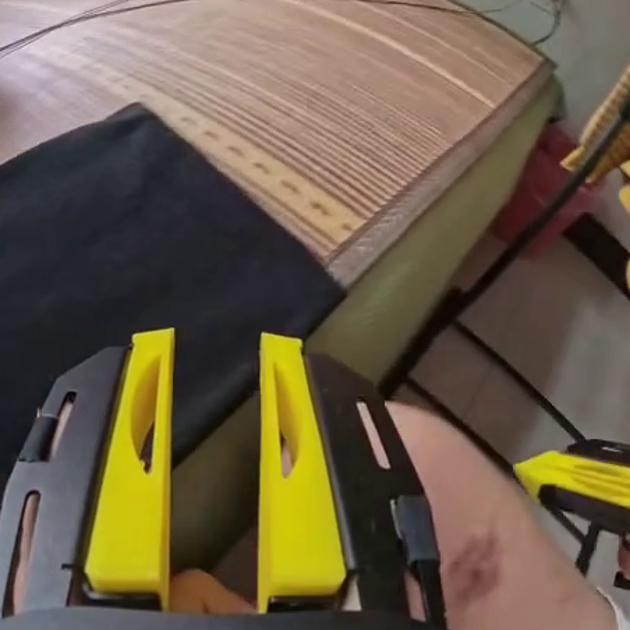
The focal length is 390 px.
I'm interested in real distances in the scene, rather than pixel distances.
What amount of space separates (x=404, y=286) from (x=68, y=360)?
0.344m

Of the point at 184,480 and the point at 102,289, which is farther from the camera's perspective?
the point at 102,289

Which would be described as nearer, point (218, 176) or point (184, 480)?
point (184, 480)

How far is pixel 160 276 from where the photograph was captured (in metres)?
0.334

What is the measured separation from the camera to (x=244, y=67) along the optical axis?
20.49 inches

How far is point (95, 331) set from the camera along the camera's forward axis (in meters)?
0.298

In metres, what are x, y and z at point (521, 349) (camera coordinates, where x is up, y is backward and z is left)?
(-0.092, -1.165, -0.654)

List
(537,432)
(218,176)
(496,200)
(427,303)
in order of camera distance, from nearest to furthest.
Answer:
(218,176) → (427,303) → (496,200) → (537,432)

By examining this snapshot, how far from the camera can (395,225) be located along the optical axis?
0.419 m

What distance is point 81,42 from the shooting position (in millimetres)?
528

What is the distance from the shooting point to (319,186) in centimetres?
42.4

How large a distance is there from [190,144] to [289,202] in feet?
0.453

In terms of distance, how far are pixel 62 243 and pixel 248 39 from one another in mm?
488

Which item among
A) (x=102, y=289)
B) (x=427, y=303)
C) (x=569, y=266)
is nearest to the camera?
(x=102, y=289)

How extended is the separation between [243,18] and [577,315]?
1383mm

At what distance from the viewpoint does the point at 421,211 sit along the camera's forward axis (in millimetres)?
440

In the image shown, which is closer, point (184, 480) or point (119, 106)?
point (184, 480)

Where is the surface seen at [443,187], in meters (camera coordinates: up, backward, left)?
(0.156, -0.468, -0.162)

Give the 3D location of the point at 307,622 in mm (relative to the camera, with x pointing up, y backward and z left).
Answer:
(-45, -47, -1)

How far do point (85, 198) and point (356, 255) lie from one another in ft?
0.921

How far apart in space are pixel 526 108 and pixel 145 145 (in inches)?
28.40

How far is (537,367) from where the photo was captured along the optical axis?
115.0cm

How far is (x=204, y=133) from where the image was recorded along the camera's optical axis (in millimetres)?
434
